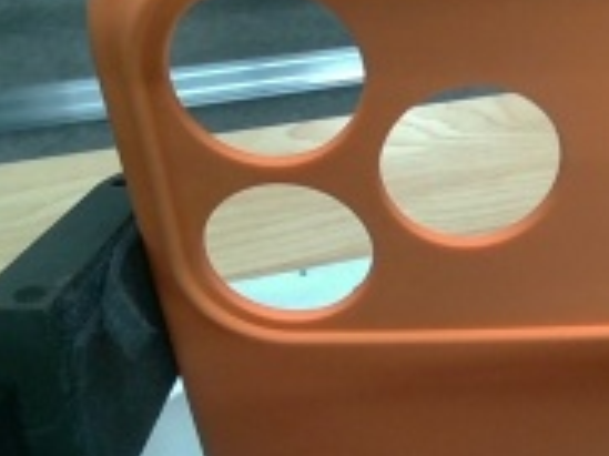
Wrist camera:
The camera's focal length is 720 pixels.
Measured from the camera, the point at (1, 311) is 6.9 cm away.
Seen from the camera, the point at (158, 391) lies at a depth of 8.9 cm.
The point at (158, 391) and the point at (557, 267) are 4.8 cm apart.
